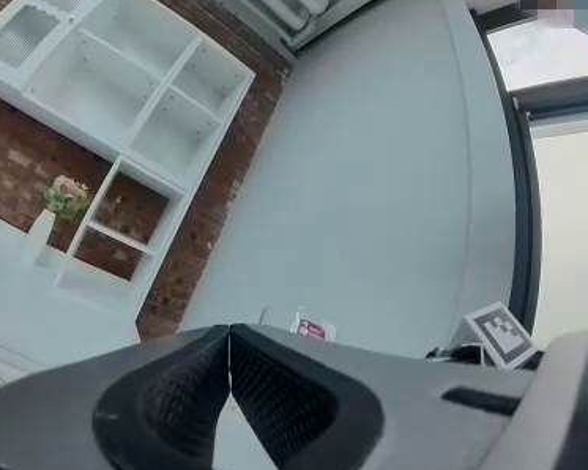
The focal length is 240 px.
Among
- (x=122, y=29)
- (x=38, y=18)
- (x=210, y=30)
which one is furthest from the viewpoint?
(x=210, y=30)

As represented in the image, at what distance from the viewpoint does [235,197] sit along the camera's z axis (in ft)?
4.256

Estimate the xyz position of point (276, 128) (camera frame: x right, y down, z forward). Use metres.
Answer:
(-0.082, -0.630, 1.340)

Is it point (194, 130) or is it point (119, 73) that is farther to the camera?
point (194, 130)

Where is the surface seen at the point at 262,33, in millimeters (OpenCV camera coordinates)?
(-141, -1440, 1378)

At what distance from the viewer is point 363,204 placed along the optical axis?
0.810 m

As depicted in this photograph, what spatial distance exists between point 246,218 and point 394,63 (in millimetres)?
1017

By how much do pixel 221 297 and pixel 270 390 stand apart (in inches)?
39.94

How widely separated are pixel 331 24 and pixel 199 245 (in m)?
1.698

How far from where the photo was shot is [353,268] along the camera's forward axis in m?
0.739

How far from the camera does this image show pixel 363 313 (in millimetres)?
668

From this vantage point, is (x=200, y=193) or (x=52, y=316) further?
(x=200, y=193)

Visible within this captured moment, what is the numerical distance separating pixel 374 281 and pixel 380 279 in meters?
0.018

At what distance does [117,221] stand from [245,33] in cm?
147.4

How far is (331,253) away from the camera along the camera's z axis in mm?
809

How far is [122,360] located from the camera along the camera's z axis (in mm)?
61

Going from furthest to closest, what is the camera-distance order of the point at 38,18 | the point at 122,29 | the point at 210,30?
1. the point at 210,30
2. the point at 122,29
3. the point at 38,18

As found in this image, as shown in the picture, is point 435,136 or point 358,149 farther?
point 358,149

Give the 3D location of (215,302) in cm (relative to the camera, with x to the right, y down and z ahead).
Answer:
(-34.5, 31.3, 103.2)

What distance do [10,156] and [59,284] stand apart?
0.639 meters

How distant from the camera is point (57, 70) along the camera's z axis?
1.543 ft

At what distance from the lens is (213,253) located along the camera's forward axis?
1.203 m

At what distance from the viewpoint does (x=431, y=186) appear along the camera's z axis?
688 mm
